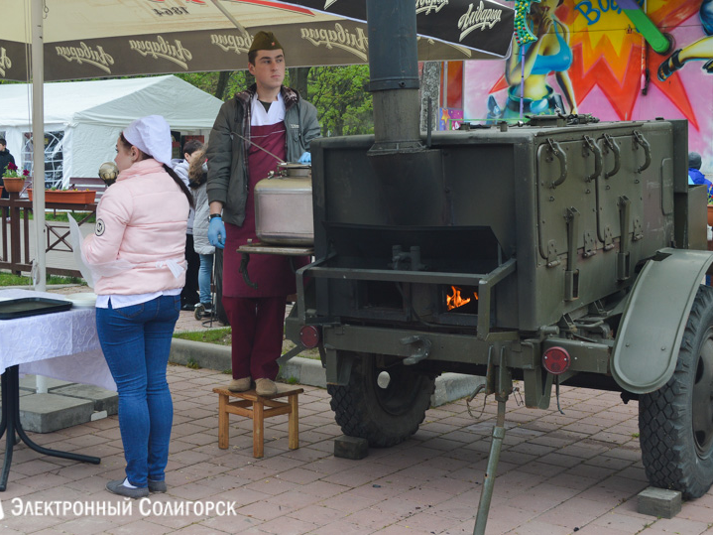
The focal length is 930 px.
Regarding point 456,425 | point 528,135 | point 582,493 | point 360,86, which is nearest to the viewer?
point 528,135

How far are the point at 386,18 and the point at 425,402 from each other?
258 cm

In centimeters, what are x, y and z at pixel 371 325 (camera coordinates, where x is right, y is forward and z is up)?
(7, 467, -29)

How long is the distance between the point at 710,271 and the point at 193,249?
21.3ft

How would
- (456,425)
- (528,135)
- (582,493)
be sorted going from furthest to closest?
1. (456,425)
2. (582,493)
3. (528,135)

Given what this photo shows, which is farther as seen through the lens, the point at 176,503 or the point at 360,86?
the point at 360,86

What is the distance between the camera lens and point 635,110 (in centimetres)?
1360

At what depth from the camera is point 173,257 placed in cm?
463

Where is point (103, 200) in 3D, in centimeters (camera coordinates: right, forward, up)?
(-122, 449, 32)

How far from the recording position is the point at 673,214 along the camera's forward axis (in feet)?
17.6

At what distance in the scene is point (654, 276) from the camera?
4635mm

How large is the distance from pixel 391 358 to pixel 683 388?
1.55m

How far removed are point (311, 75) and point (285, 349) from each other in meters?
25.5

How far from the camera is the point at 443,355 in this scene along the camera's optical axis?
4.36 metres

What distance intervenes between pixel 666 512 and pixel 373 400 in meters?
1.71

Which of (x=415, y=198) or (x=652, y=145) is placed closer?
(x=415, y=198)

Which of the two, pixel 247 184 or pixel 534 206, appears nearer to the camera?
pixel 534 206

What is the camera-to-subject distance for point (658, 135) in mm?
5093

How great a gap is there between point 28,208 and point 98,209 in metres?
9.76

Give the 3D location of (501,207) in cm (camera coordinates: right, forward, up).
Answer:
(64, 413, 26)

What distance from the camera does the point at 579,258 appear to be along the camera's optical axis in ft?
14.4

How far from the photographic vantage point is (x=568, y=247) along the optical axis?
14.1 ft

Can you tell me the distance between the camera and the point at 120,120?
980 inches
